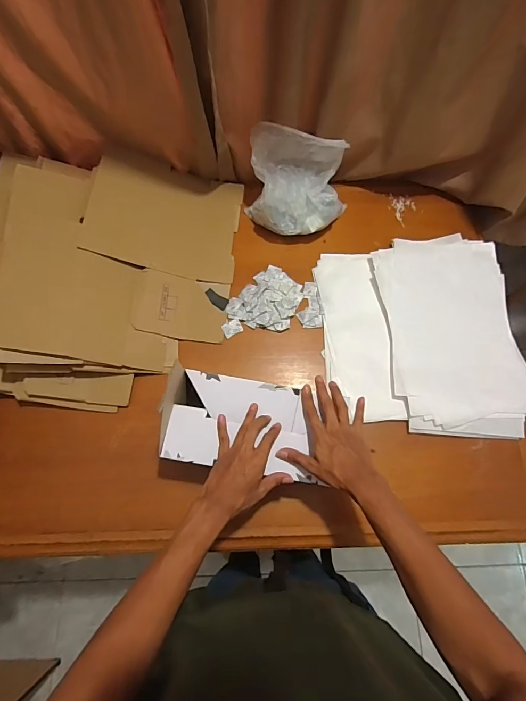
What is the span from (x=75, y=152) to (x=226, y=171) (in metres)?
0.331

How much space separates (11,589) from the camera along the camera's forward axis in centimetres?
130.9

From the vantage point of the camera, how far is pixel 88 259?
0.730 m

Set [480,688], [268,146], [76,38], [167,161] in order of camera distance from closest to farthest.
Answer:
[480,688], [76,38], [268,146], [167,161]

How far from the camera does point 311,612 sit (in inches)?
14.78

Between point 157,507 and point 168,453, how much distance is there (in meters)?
0.160

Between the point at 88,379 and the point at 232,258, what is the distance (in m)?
0.391

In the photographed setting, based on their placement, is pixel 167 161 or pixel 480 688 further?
pixel 167 161

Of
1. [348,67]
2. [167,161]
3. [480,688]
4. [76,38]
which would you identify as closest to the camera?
[480,688]

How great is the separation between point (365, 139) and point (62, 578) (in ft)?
5.308

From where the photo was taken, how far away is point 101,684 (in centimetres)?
33.5

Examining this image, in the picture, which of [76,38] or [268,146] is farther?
[268,146]

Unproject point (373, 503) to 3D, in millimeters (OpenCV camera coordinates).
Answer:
(147, 205, 496)

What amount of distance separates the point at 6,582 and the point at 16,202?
1317 millimetres

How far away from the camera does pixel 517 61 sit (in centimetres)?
61.4

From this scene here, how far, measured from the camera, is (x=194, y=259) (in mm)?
808

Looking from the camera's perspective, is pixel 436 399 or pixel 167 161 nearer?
pixel 436 399

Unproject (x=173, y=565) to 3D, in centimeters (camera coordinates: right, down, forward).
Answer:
(-10.4, 25.0, 43.2)

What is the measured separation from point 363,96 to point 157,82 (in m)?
0.366

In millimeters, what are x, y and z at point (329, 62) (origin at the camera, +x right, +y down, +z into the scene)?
(110, -480, 621)

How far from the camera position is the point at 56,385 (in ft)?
2.319

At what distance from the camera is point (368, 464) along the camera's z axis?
0.536 metres

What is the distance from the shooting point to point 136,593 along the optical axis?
410mm
